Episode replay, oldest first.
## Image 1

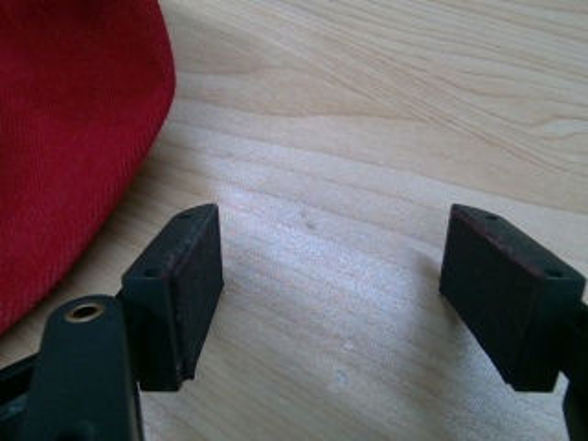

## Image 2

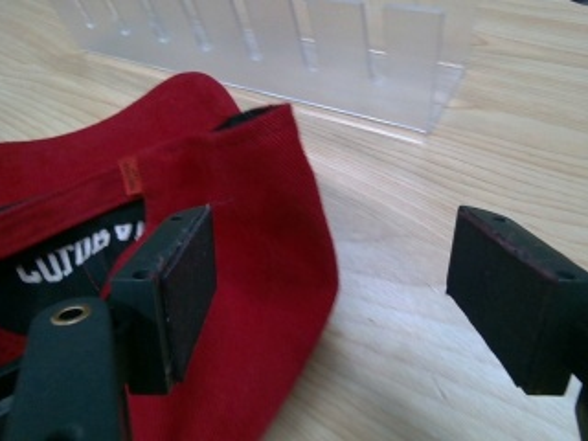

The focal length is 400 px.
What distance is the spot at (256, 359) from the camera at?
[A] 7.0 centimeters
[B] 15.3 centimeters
[B]
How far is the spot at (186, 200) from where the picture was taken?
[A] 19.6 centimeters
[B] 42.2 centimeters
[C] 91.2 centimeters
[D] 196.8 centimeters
[A]
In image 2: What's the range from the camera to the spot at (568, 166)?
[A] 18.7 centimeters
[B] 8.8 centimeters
[A]
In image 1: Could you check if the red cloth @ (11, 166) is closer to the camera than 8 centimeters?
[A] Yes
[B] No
[B]
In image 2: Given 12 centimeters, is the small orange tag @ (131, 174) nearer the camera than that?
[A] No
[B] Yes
[A]
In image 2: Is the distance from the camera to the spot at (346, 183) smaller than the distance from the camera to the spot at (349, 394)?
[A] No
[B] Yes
[A]
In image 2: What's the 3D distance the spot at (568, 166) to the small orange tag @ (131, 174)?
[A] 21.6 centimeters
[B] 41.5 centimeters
[A]
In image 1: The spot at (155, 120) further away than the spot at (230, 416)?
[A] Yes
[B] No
[A]
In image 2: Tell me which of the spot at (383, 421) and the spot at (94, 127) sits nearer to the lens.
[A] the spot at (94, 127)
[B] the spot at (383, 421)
[B]
